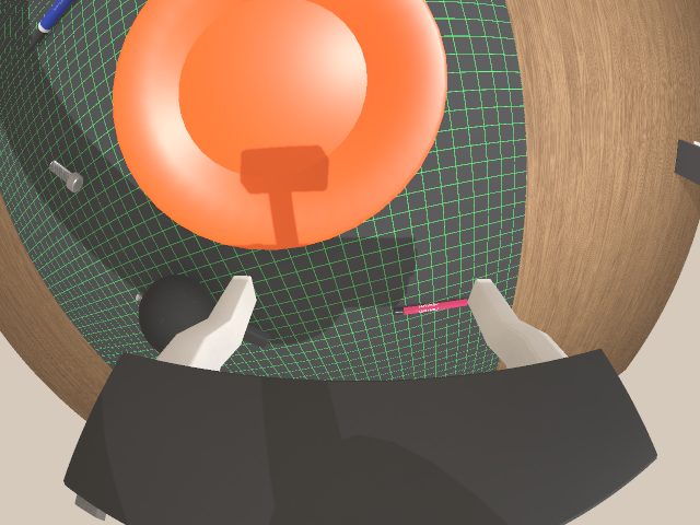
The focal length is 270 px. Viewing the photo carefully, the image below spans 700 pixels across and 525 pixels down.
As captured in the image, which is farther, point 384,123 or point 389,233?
point 389,233

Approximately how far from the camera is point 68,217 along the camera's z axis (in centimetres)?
15.8

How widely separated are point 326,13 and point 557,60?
1.37 metres

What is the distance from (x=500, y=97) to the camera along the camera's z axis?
15.2 centimetres

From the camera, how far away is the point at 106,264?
0.19m

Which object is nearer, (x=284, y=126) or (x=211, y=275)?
(x=284, y=126)

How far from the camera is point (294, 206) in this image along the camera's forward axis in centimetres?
17.4

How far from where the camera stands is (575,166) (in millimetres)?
1022

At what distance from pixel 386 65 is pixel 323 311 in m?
0.20

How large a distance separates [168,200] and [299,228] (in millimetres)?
93

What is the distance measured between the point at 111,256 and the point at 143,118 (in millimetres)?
138

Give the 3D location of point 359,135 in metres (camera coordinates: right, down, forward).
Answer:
(0.006, -0.079, 0.158)

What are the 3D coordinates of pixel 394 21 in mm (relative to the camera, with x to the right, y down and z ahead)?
(26, -140, 115)

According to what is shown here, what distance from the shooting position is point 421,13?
10.8 cm

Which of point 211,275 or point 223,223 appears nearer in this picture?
point 223,223

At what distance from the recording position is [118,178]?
15.4cm

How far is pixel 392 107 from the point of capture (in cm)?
14.7
